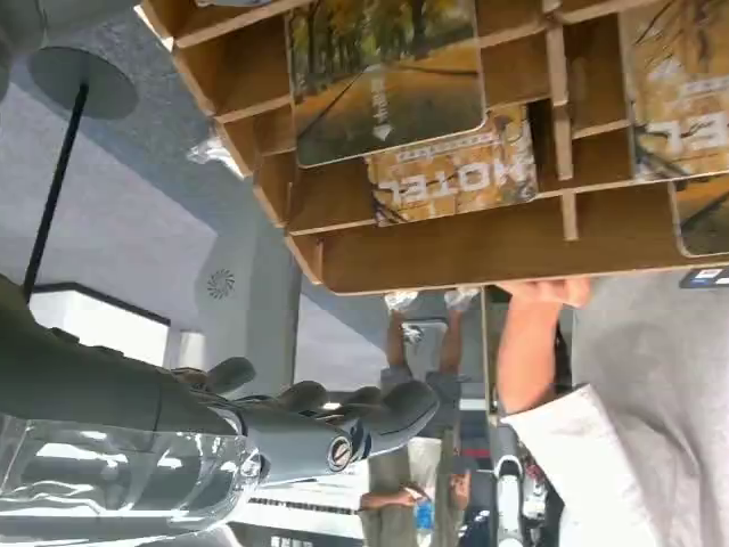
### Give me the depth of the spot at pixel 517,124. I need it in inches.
6.0in

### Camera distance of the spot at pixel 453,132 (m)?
0.128m

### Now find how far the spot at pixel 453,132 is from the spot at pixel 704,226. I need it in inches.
2.9in

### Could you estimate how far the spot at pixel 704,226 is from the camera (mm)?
141mm

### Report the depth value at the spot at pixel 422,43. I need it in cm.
13.0cm

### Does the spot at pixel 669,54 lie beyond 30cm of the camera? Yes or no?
no

